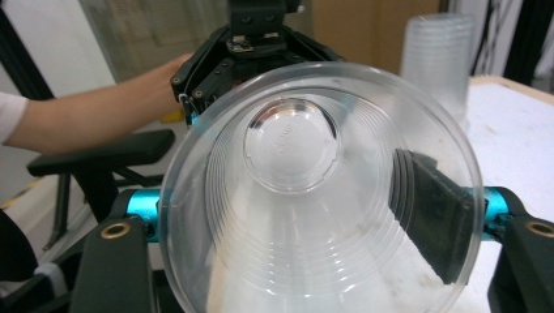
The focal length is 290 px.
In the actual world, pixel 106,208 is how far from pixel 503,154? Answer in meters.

0.609 meters

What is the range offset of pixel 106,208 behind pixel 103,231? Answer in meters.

0.434 meters

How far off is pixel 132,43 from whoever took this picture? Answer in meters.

2.100 meters

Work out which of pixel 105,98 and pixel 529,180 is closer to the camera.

Pixel 529,180

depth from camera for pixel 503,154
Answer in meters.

0.354 meters

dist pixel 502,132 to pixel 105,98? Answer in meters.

0.552 meters

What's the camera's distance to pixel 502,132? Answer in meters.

0.397 meters

